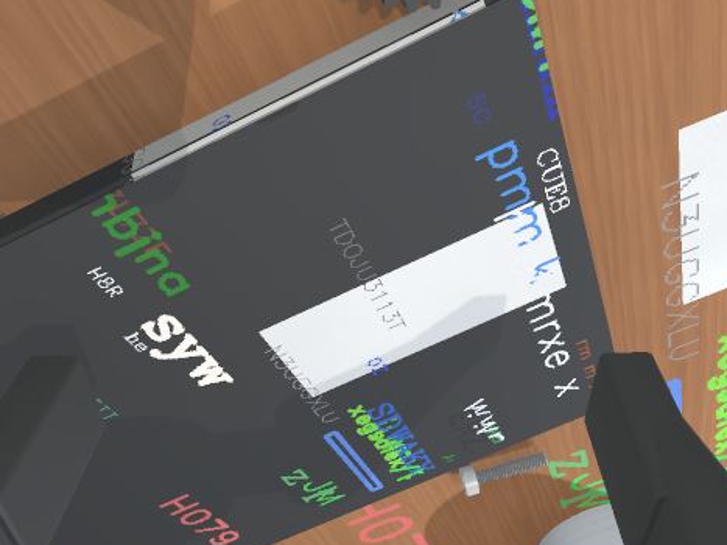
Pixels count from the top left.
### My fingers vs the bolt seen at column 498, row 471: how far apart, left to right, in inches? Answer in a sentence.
With respect to the gripper tips, the lateral displacement of the bolt seen at column 498, row 471 is 1.7 in right.

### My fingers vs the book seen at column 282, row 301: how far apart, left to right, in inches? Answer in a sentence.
With respect to the gripper tips, the lateral displacement of the book seen at column 282, row 301 is 0.6 in left.

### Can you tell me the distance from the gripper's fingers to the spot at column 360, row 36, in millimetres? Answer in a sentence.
The Euclidean distance from the gripper fingertips to the spot at column 360, row 36 is 65 mm.

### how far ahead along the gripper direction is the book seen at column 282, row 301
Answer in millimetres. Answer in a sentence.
Along the gripper's pointing direction, the book seen at column 282, row 301 lies ahead of the fingertips by 28 mm.

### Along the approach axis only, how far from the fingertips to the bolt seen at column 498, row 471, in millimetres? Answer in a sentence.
Looking down the gripper's axis, the fingertips are behind the bolt seen at column 498, row 471 by 52 mm.

